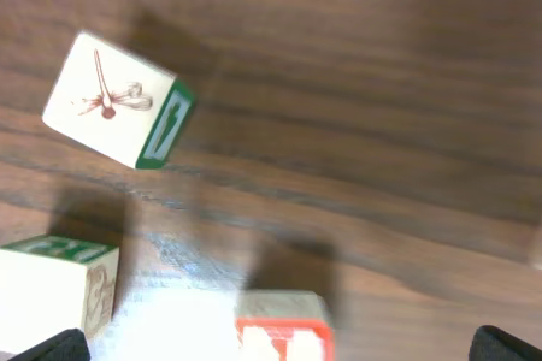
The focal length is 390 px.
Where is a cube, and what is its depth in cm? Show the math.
Position in the image: (283, 320)
Edges: (241, 354), (333, 354)
Size in pixels = 333 - 241 = 92 px
Real size ≈ 2.9 cm
Depth = focal length * real size / size in pixels = 390 * 2.9 / 92 = 12.3 cm
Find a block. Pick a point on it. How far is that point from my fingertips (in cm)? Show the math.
Where the fingertips would meet: at (272, 358), depth ≈ 9.5 cm
Block: at (121, 104), depth ≈ 11.4 cm
Ahead = object depth - fingertip depth = 11.4 - 9.5 = 1.9 cm
Right of the fingertips ≈ -4.4 cm
Down from the fingertips ≈ -6.7 cm
Straight-line distance = sqrt(ahead^2 + right^2 + down^2) = sqrt(1.9^2 + (-4.4)^2 + (-6.7)^2) = 8.2 cm
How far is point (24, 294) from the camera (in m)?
0.12
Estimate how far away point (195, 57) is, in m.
0.14
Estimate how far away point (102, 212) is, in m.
0.15
